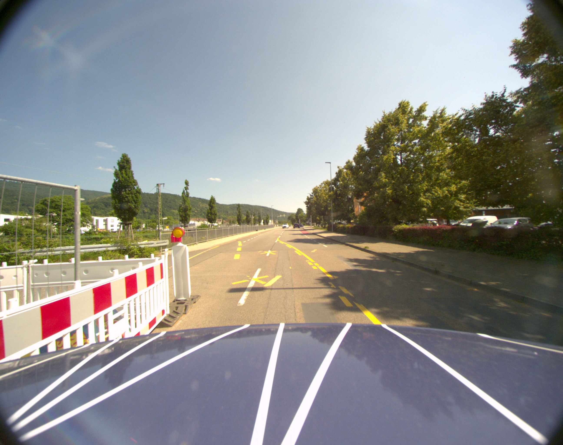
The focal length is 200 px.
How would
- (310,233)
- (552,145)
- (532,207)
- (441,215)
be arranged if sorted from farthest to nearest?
(310,233) > (441,215) > (532,207) > (552,145)

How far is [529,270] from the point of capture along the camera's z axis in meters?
5.70

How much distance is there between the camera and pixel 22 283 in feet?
10.2

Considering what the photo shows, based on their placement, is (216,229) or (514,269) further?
(216,229)

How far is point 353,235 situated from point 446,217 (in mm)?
7951

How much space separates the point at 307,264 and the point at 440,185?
44.1 feet

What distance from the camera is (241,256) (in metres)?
10.5

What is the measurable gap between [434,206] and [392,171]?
3992 mm

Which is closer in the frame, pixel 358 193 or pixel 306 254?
pixel 306 254

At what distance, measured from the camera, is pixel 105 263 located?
900 cm

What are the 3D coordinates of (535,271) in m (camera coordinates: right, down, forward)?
(7.22, 1.32, 5.65)

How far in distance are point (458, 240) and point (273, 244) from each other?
11.4 metres

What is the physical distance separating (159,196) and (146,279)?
3827 centimetres

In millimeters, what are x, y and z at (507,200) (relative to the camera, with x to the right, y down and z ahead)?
(7777, -843, 6832)

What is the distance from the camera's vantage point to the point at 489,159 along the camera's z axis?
682 cm

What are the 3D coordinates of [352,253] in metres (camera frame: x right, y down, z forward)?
(3.77, 1.57, 10.72)

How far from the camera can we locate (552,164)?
538 centimetres

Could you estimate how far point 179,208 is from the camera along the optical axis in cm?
1911

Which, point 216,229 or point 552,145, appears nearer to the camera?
point 552,145

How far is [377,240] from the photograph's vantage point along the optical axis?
14859mm

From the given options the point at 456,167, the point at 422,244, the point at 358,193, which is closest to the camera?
the point at 456,167

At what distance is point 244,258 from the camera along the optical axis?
982 centimetres

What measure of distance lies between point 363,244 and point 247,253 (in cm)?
807
